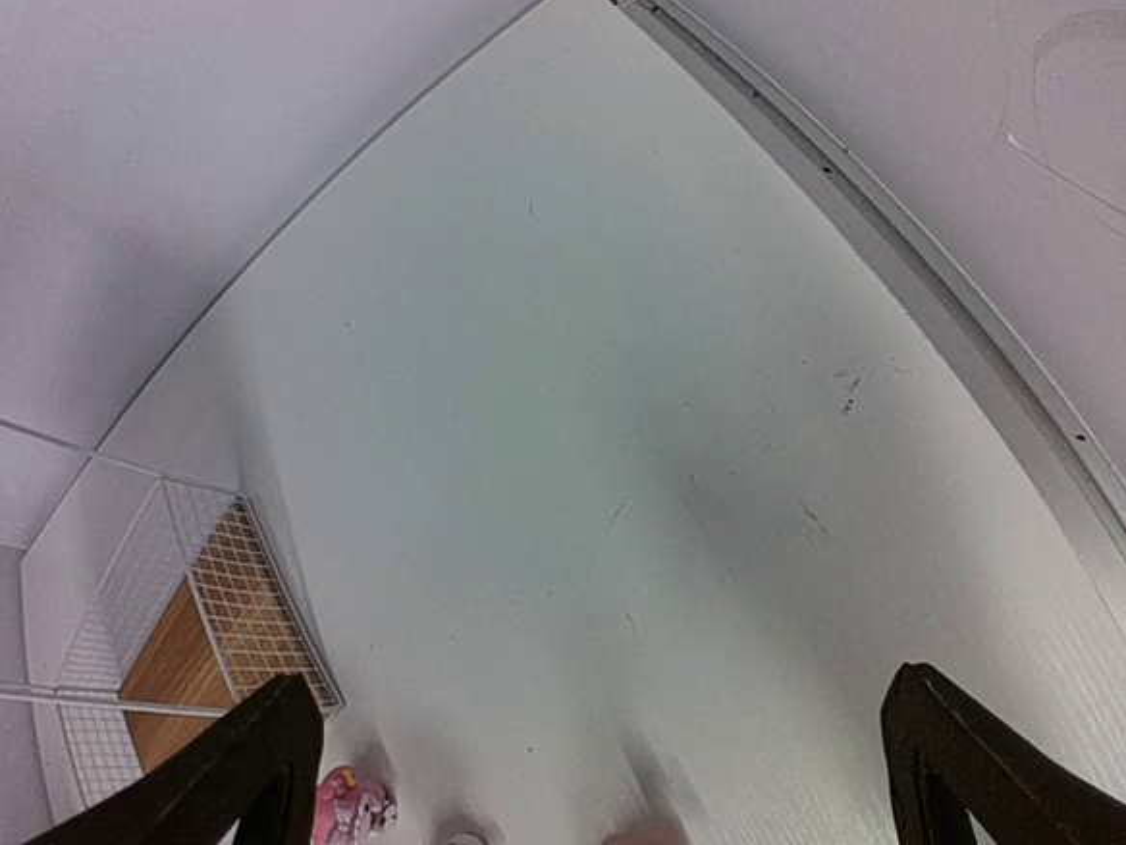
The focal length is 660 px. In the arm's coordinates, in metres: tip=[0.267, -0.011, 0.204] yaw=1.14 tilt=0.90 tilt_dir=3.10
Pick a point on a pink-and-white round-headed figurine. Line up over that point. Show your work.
Pink-and-white round-headed figurine: at (357, 807)
Going straight down, the gripper lands at: (808, 641)
Gap right in the picture ≈ -0.238 m
Gap up in the picture ≈ -0.100 m
Picture right, in the arm's axes = (cos(yaw), sin(yaw)) = (cos(1.14), sin(1.14)) = (0.418, 0.909)
Picture up, in the arm's axes = (-sin(yaw), cos(yaw)) = (-0.909, 0.418)
Move = gap right × picture right + gap up × picture up = -0.238 × (0.418, 0.909) + (-0.100) × (-0.909, 0.418) = (-0.009, -0.258) m
New position = tip + move = (0.267, -0.011) + (-0.009, -0.258) = (0.258, -0.269) m
Length of the move = √((-0.009)² + (-0.258)²) = 0.258 m
Lined up already (within 0.02 m)? 0.258 ≥ 0.02, so no
